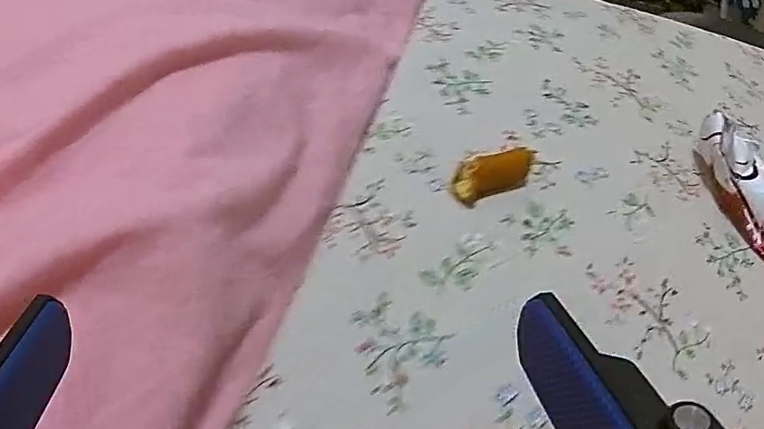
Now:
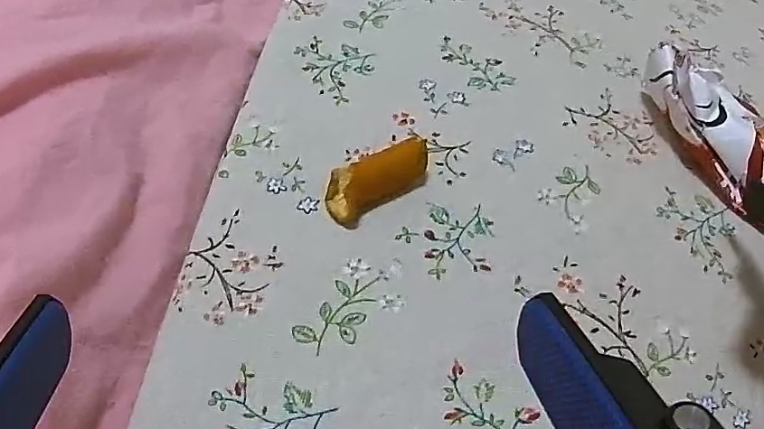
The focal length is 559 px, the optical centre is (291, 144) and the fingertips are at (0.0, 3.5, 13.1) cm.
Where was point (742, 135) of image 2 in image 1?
out of view
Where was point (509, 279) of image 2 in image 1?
[583, 265]
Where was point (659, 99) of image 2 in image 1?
[707, 155]
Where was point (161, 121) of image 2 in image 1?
[321, 100]
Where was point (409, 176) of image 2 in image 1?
[514, 177]
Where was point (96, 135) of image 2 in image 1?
[275, 98]
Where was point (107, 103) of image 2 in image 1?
[282, 75]
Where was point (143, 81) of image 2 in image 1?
[309, 65]
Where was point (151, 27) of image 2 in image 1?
[315, 23]
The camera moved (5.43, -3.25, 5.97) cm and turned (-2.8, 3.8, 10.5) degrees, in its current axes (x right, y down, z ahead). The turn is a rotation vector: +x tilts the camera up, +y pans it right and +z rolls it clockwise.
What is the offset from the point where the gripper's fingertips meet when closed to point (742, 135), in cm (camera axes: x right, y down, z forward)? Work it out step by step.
In image 1: out of view, so can't triangulate
Depth by eye ≈ 20.7 cm
Right of the camera ≈ 22.1 cm
Down from the camera ≈ -0.5 cm
Offset = (right, down, depth) − fingertips = (22.1, -0.5, 20.7) − (0.0, 3.5, 13.1) = (22.1, -4.0, 7.6) cm
Would the fingertips close on that exact spot? no
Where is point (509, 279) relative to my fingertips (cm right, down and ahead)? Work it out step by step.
In image 1: (583, 265)
Lens distortion: large, but it mostly cancels out here
Without the rotation = (583, 265) rotated by (2.8, -3.8, -10.5) degrees = (550, 184)
Parallax in y = 184 − 279 = -95 px
Pixels from centre = 184 − 144 = 40 px
Depth = (focal length × move down − pixels from centre × move ahead) / parallax = (559 × (-3.25) − 40 × 5.97) / (-95) = (-1816.75 − 238.8) / (-95) = -2055.55 / (-95) = 21.6 cm
Right of the camera ≈ 9.2 cm
Down from the camera ≈ 5.7 cm
Offset = (right, down, depth) − fingertips = (9.2, 5.7, 21.6) − (0.0, 3.5, 13.1) = (9.2, 2.2, 8.5) cm
Would the fingertips close on that exact spot? no
